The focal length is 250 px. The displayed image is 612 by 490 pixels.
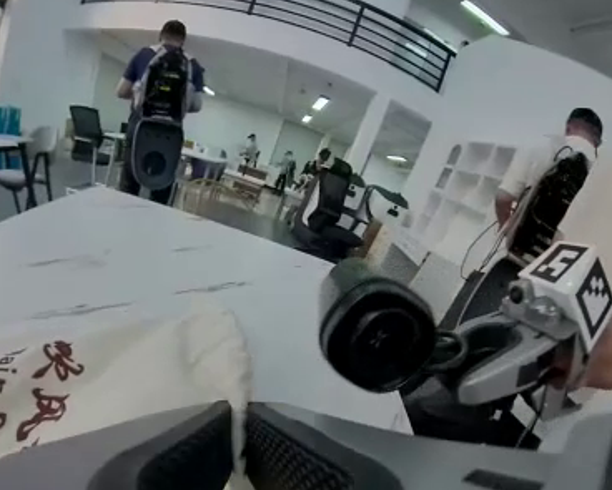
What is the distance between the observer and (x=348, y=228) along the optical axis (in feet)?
10.276

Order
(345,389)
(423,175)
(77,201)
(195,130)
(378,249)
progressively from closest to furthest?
1. (345,389)
2. (77,201)
3. (378,249)
4. (423,175)
5. (195,130)

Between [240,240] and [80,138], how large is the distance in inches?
110.67

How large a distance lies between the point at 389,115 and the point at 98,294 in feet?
16.507

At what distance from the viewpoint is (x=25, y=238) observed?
23.7cm

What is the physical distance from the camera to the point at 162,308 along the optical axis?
0.890ft

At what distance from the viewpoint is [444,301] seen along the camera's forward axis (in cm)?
227.5

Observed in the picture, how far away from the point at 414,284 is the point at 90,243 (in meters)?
2.333

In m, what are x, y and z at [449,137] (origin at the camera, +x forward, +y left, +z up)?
(3.321, -1.996, 1.476)

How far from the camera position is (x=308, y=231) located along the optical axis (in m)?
3.140

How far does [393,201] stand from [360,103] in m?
2.276

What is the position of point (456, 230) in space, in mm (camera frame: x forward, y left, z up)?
(2504, -1516, 174)

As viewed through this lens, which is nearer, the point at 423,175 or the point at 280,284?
the point at 280,284

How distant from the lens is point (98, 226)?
362mm

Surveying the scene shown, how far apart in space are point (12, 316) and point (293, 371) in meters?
0.331

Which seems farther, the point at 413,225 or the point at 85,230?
the point at 413,225

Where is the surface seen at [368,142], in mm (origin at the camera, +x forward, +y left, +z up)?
(3881, -985, 1570)

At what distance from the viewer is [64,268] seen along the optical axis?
0.236 m

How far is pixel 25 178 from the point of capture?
3.055 ft

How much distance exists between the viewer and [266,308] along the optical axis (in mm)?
377

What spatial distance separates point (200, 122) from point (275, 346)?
6109 millimetres

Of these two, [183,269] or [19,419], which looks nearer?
[19,419]

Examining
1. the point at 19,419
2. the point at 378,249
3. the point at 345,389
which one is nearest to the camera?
the point at 19,419
